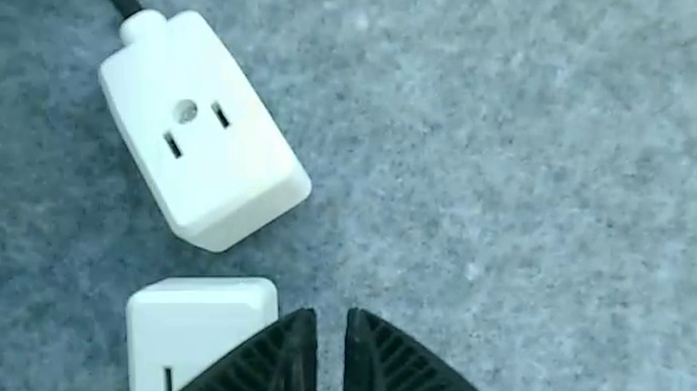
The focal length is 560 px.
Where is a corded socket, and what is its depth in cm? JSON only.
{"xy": [217, 163], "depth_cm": 12.3}
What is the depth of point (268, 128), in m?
0.12
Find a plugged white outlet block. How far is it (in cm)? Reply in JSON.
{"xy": [187, 322], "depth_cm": 12.3}
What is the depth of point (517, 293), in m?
0.14
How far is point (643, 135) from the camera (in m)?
0.15
